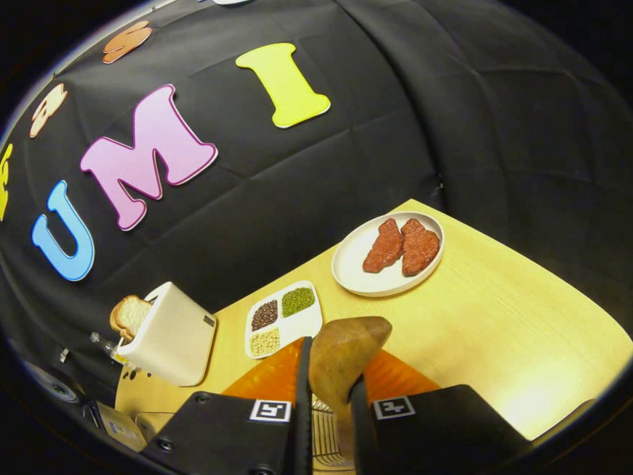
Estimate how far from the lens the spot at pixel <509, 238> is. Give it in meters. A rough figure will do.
0.62
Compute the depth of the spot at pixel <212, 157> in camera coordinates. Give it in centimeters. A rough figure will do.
50
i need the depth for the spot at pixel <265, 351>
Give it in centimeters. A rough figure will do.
33
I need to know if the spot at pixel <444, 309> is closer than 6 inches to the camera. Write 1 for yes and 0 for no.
0
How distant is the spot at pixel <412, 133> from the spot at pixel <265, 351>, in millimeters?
769
